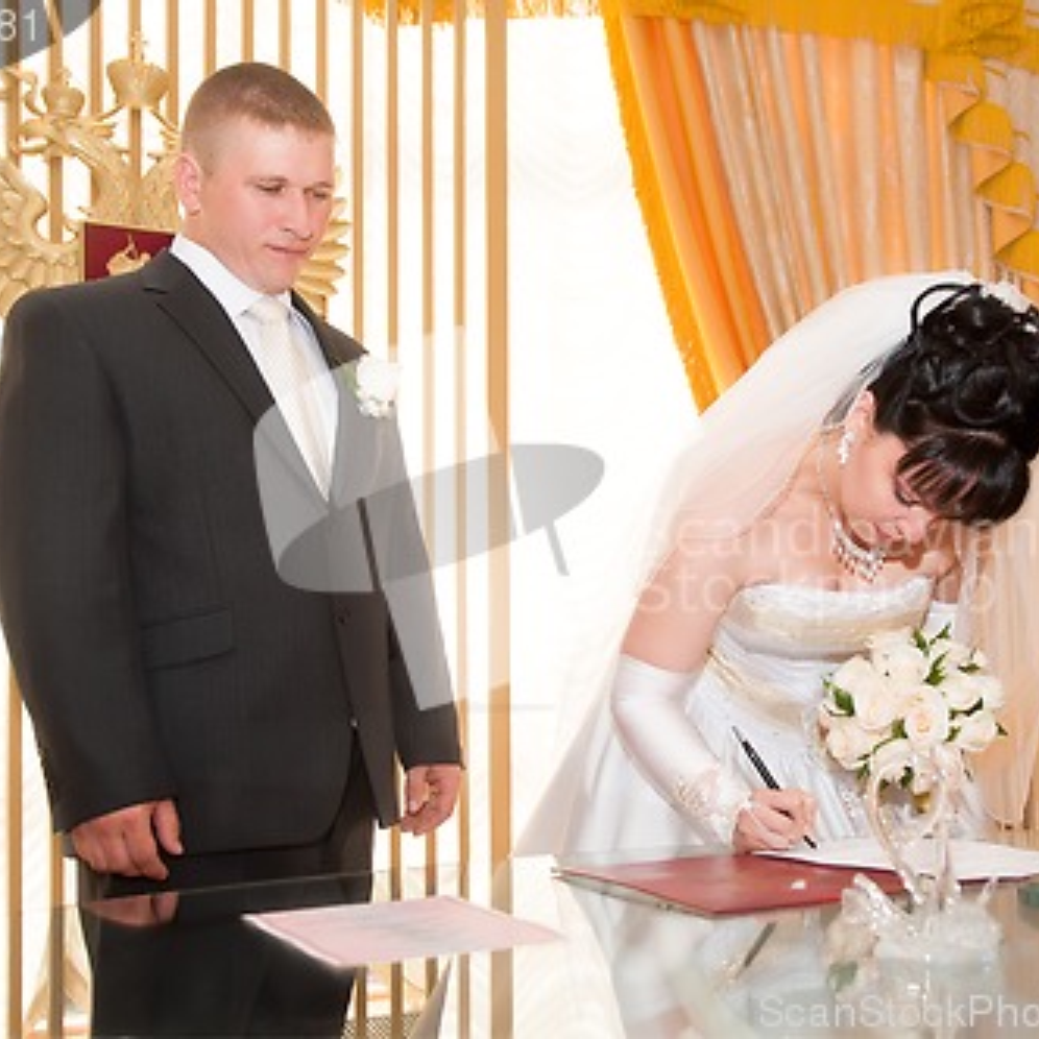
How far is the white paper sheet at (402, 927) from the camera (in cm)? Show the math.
Opposite edges: (244, 917), (560, 939)
Actual span ~ 31.2 cm
Span in the image = sqrt((560 - 244)**2 + (939 - 917)**2) = 317 px
Focal length ~ 1680 px
Depth = focal length * actual span / span in the image = 1680 * 31.2 / 317 = 165.4 cm
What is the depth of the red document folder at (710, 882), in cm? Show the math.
Opposite edges: (565, 880), (900, 880)
Actual span ~ 39.0 cm
Span in the image = 900 - 565 = 335 px
Depth = focal length * actual span / span in the image = 1680 * 39.0 / 335 = 195.6 cm
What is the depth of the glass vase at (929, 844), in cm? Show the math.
Opposite edges: (937, 748), (951, 966)
Actual span ~ 22.8 cm
Span in the image = sqrt((951 - 937)**2 + (966 - 748)**2) = 218 px
Depth = focal length * actual span / span in the image = 1680 * 22.8 / 218 = 175.7 cm
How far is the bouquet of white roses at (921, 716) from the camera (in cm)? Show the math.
Opposite edges: (841, 769), (976, 650)
Actual span ~ 20.5 cm
Span in the image = sqrt((976 - 841)**2 + (769 - 650)**2) = 180 px
Depth = focal length * actual span / span in the image = 1680 * 20.5 / 180 = 191.3 cm
